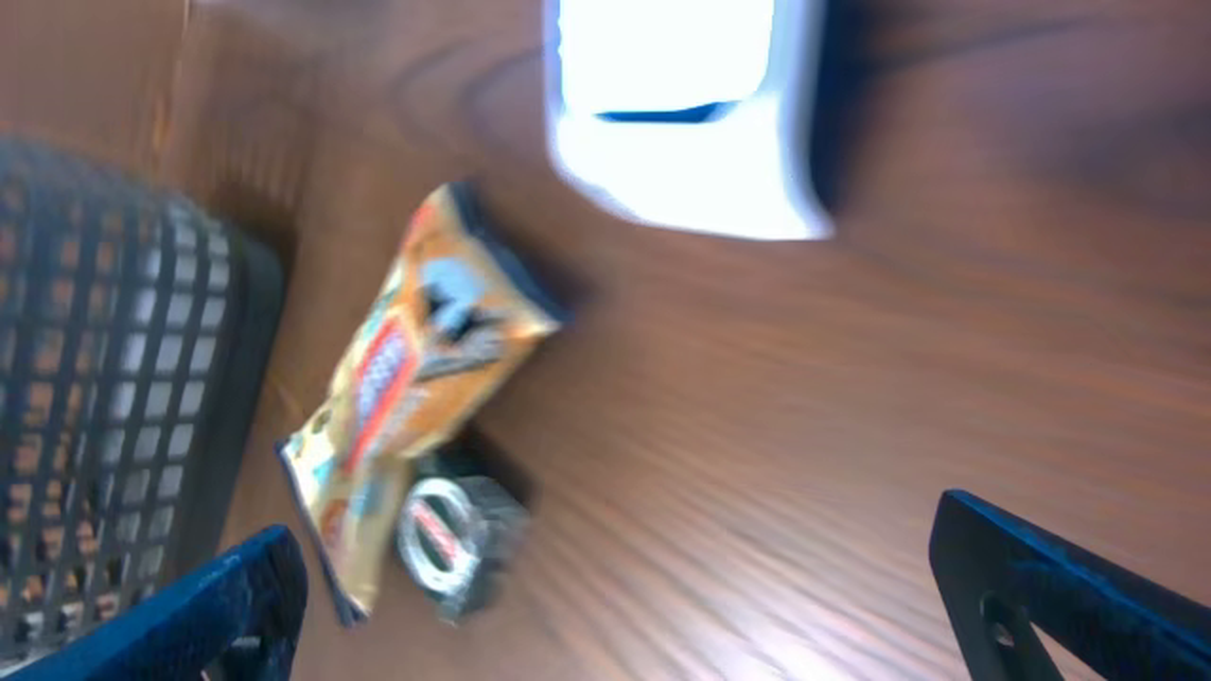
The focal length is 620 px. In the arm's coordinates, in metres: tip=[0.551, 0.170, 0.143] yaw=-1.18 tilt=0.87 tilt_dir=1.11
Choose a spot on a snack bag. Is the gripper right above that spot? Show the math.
Snack bag: at (464, 314)
Spot straight below the gripper: (864, 505)
Error right in the image ≈ -0.159 m
Error up in the image ≈ 0.079 m
Image right, in the arm's axes = (cos(yaw), sin(yaw)) = (cos(-1.18), sin(-1.18)) = (0.381, -0.925)
Image up, in the arm's axes = (-sin(yaw), cos(yaw)) = (0.925, 0.381)
Move = error right × image right + error up × image up = -0.159 × (0.381, -0.925) + 0.079 × (0.925, 0.381) = (0.012, 0.177) m
Goal = tip + move = (0.551, 0.170) + (0.012, 0.177) = (0.563, 0.347) m
Distance to move = √(0.012² + 0.177²) = 0.177 m
Lined up (within 0.02 m)? 0.177 ≥ 0.02, so no
